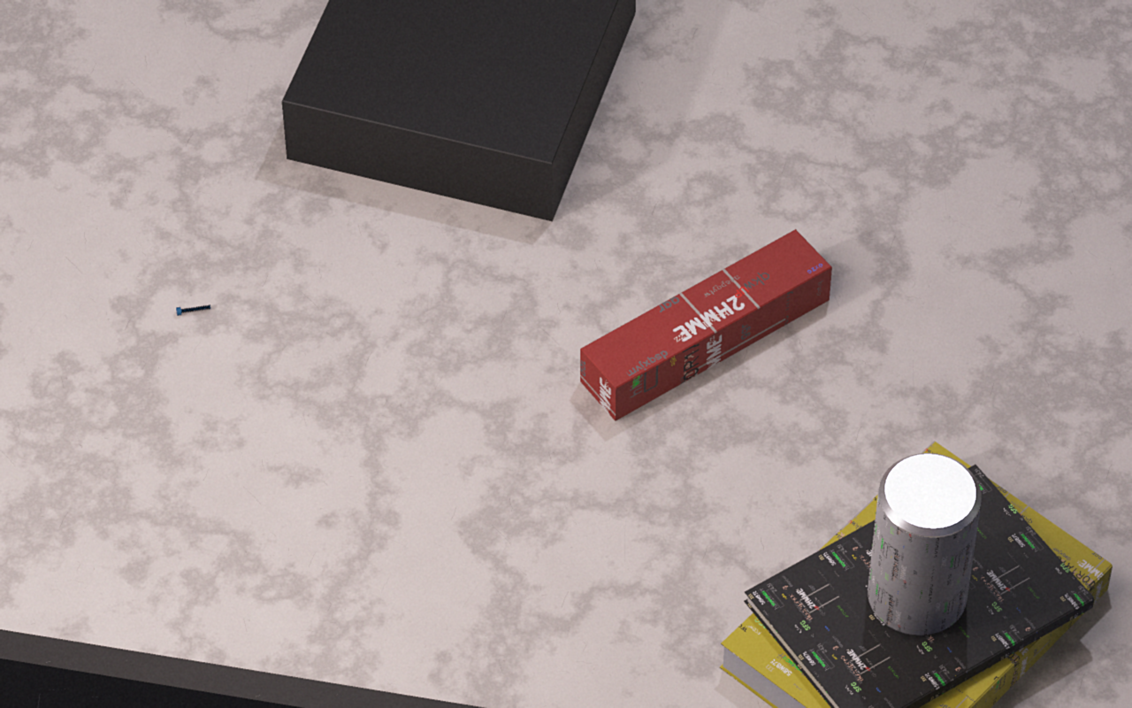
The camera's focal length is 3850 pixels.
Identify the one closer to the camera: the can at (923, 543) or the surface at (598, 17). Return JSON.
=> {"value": "can at (923, 543)"}
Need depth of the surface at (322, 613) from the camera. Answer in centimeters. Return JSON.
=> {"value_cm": 261}
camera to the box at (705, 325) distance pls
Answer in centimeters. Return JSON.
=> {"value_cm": 271}
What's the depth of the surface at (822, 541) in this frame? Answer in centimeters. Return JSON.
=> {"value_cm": 265}
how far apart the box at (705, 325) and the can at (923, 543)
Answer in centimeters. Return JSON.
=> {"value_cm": 32}
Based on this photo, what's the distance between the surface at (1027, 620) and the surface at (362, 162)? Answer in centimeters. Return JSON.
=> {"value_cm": 62}
